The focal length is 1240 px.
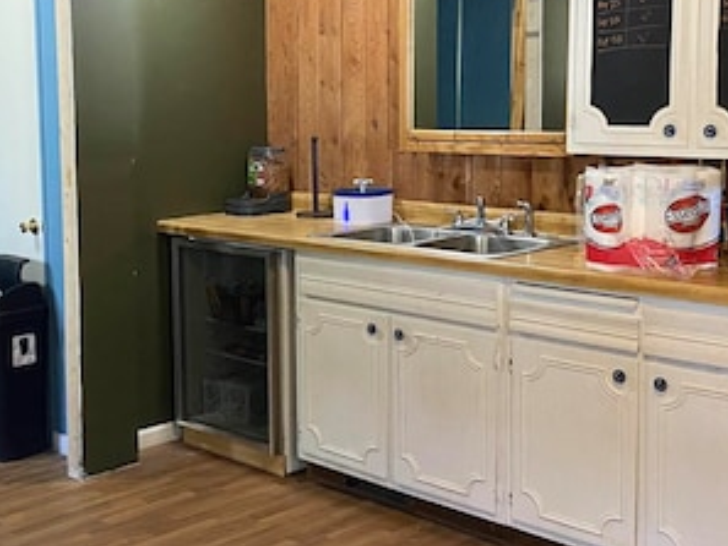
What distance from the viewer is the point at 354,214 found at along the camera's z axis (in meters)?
4.76

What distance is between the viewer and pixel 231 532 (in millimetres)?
4140

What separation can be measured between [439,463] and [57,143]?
1.89m

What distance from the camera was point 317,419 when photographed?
4.53m

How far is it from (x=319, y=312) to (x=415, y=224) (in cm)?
65

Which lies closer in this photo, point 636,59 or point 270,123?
point 636,59

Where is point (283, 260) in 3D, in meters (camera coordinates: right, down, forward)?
(-0.30, -0.05, 4.54)

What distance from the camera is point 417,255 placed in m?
4.05

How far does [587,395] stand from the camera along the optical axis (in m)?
3.67

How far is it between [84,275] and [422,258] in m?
1.36

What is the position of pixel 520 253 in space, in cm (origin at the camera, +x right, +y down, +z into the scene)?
(50, -6, 405)

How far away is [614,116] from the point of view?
12.9ft

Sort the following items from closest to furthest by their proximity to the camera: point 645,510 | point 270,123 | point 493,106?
1. point 645,510
2. point 493,106
3. point 270,123

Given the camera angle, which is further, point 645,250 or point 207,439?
point 207,439

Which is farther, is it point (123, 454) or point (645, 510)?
point (123, 454)

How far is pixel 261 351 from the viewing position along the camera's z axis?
15.6 feet

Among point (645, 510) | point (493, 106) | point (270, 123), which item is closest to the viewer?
point (645, 510)

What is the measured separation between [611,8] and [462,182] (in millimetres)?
1056

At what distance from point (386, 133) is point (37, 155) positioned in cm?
140

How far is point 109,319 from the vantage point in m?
4.72

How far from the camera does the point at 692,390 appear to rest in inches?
136

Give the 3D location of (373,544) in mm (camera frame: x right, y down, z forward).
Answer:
(28, 878, 4056)

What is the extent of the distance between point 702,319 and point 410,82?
1.80m
